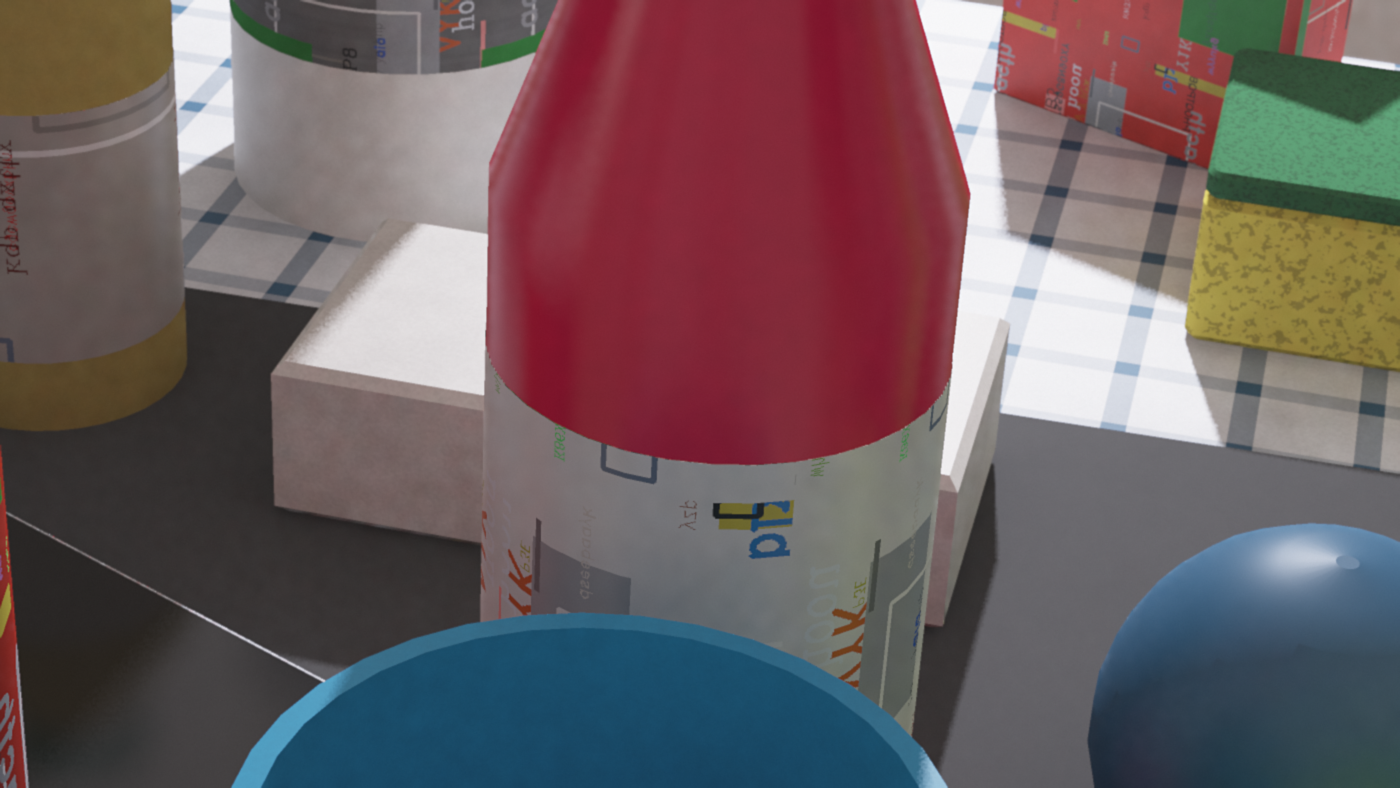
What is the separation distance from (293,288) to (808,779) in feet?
0.984

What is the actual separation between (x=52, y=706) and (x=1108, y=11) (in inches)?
12.62

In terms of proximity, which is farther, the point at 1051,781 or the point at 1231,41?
the point at 1231,41

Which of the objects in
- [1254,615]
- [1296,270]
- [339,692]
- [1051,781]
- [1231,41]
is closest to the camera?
[339,692]

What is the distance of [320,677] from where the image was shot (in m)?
0.505

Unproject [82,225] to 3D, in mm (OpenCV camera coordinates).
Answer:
(-114, -31, 547)

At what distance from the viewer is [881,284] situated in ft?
1.144

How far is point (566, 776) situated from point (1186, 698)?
110mm

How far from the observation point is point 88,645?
0.496 meters

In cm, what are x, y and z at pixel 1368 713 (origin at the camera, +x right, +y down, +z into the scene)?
(9.4, 4.5, 41.6)

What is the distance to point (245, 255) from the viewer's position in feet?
2.070

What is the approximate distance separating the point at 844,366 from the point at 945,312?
0.061 feet

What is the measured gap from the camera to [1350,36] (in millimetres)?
977

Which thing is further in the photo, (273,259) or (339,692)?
(273,259)

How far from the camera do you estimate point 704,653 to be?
1.129 ft

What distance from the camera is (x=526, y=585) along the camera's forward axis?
0.377m

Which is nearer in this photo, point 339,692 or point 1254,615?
point 339,692

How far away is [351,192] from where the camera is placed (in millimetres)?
633

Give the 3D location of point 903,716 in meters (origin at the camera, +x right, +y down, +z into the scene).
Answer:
(0.027, 0.043, 0.396)

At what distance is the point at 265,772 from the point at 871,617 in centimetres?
9.0

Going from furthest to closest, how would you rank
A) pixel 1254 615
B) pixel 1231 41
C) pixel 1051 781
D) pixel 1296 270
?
pixel 1231 41, pixel 1296 270, pixel 1051 781, pixel 1254 615

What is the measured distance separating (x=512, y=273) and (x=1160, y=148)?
363 mm

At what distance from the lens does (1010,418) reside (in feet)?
1.933
